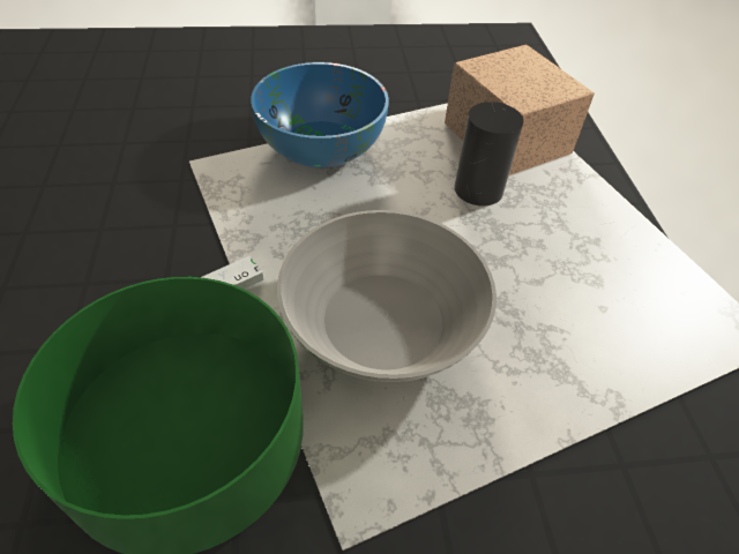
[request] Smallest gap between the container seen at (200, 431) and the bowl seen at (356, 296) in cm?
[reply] Around 0.5 centimeters
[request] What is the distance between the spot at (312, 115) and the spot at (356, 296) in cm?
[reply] Around 17.9 centimeters
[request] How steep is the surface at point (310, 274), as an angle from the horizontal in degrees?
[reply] Around 53°
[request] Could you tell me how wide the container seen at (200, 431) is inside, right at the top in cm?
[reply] Around 11.2 centimeters
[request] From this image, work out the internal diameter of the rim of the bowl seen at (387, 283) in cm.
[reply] Around 11.0 centimeters
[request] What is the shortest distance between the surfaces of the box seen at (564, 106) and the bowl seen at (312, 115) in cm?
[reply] Around 5.4 centimeters
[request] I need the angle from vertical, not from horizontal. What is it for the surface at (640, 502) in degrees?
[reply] Around 90°
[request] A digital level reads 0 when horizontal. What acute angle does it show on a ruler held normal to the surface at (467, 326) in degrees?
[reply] Around 38°
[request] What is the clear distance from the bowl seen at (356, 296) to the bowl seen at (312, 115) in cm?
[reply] Around 6.3 centimeters
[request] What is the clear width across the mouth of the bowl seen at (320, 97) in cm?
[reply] Around 9.1 centimeters
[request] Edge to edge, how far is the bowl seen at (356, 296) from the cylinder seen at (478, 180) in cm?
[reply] Around 6.3 centimeters
